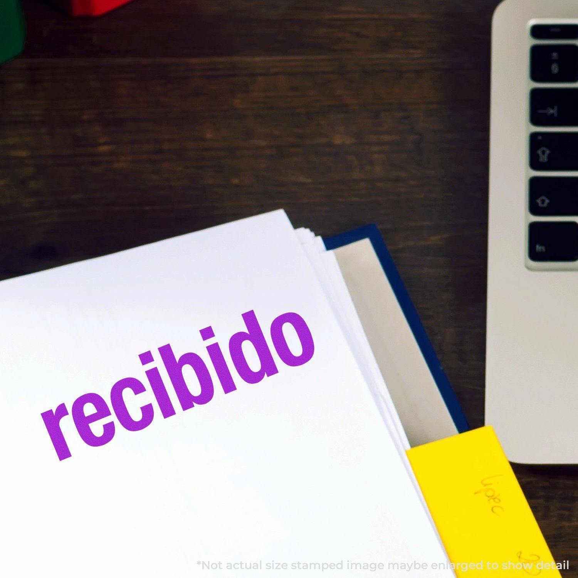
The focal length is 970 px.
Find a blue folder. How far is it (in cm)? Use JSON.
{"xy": [408, 314], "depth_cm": 41.4}
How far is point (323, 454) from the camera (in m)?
0.38
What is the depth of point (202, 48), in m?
0.42
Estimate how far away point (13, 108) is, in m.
0.42
